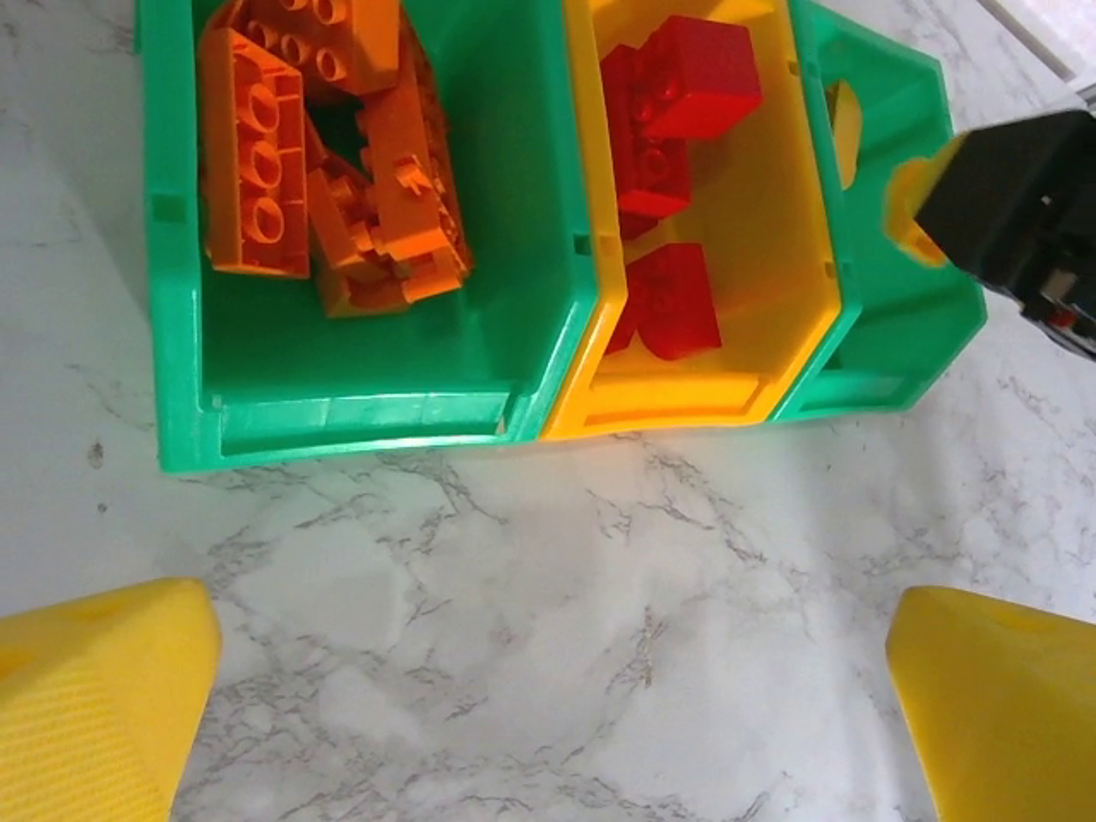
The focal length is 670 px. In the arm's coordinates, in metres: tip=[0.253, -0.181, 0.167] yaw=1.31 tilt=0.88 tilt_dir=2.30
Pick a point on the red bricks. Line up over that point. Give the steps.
Red bricks: pixel (677, 206)
Spot straight below the gripper: (299, 566)
Gap right in the picture ≈ 0.132 m
Gap up in the picture ≈ 0.147 m
Picture right, in the arm's axes = (cos(yaw), sin(yaw)) = (cos(1.31), sin(1.31)) = (0.258, 0.966)
Picture up, in the arm's axes = (-sin(yaw), cos(yaw)) = (-0.966, 0.258)
Move = gap right × picture right + gap up × picture up = 0.132 × (0.258, 0.966) + 0.147 × (-0.966, 0.258) = (-0.108, 0.165) m
Target = tip + move = (0.253, -0.181) + (-0.108, 0.165) = (0.145, -0.016) m
Distance to move = √((-0.108)² + 0.165²) = 0.197 m
Already lined up (within 0.02 m)? 0.197 ≥ 0.02, so no
